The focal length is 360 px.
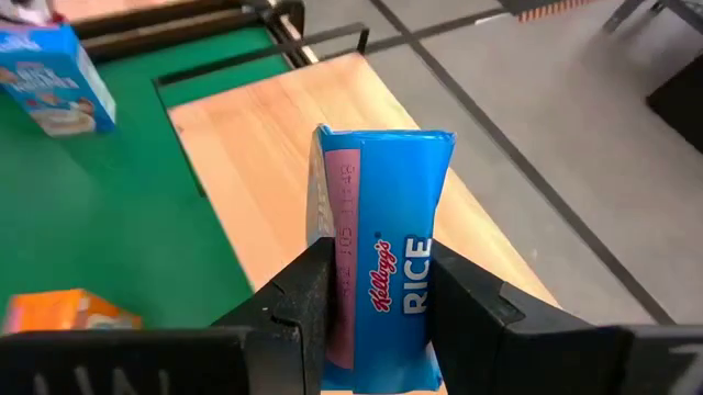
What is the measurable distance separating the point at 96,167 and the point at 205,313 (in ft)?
0.721

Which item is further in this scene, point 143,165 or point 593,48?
point 593,48

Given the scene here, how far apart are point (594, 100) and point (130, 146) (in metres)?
2.234

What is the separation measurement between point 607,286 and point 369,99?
1539mm

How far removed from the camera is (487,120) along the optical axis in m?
1.728

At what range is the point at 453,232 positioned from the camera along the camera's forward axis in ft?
0.949

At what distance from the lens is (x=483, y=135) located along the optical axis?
5.516 ft

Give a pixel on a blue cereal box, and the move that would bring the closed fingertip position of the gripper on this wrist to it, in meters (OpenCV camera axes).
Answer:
[387, 237], offset (-0.001, -0.009, -0.025)

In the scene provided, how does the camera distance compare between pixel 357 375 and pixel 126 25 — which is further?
pixel 126 25

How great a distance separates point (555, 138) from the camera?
5.700ft

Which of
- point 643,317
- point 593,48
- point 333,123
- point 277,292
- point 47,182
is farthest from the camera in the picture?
point 593,48

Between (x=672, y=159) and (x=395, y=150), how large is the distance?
2.376 metres

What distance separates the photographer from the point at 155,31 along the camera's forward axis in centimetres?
51.1

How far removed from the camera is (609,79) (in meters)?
2.027

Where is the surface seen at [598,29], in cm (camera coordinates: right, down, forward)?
(160.2, -106.7, 226.3)

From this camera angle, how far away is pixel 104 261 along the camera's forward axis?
1.209ft

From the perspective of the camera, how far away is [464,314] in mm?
71

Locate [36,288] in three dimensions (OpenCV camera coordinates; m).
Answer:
(-0.306, 0.091, 0.347)
